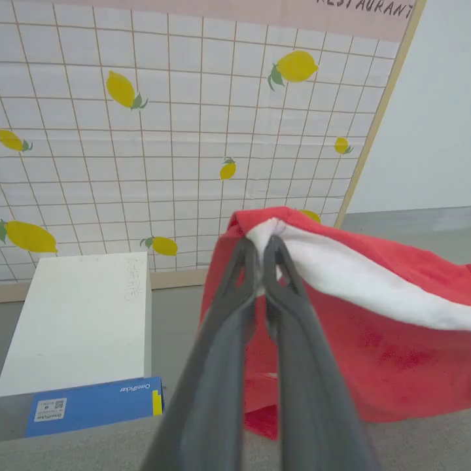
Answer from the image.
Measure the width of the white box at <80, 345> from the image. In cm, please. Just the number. 23.5
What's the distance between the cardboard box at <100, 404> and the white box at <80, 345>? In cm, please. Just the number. 11.8
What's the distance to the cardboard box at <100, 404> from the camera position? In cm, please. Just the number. 46.6
